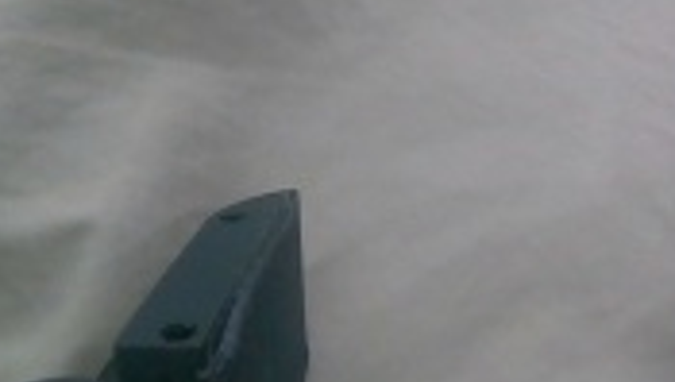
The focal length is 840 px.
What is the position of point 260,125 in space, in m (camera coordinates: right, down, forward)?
(-0.012, -0.011, 0.141)

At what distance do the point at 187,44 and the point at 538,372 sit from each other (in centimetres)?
7.8

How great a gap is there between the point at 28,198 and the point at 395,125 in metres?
0.058

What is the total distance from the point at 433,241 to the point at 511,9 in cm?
5.3

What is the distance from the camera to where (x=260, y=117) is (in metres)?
0.141

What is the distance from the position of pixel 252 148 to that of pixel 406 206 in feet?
0.088

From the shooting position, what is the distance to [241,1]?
14.7 centimetres

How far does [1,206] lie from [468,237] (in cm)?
6.9

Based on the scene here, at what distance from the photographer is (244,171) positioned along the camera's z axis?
0.449 feet

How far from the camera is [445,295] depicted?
12.9 cm

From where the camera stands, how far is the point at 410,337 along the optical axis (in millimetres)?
123

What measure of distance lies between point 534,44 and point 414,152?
0.113 feet

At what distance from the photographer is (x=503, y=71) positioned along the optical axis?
15.1cm

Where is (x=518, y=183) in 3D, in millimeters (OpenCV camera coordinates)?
(31, -1, 140)

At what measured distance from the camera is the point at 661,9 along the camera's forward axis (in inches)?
6.41

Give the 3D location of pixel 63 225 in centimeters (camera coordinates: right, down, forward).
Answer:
(-3.8, 0.5, 12.4)

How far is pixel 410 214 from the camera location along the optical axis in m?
0.135

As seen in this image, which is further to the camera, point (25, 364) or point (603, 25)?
point (603, 25)

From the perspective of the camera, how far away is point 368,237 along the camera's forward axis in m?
0.133
